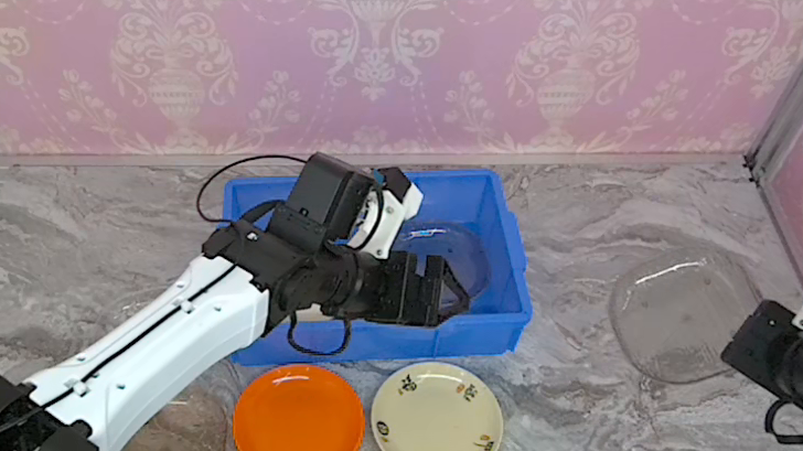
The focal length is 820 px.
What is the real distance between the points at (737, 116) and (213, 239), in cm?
93.2
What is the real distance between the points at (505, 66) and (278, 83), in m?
0.319
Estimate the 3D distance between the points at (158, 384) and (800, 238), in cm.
104.7
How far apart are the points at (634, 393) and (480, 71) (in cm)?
47.6
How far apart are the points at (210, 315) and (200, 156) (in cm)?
72.9
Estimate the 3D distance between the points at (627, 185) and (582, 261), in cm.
17.2
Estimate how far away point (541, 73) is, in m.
1.150
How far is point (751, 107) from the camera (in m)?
1.199
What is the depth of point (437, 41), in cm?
110.9
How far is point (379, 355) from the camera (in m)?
1.019
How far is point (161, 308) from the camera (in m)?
0.562
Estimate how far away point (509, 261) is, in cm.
100.0
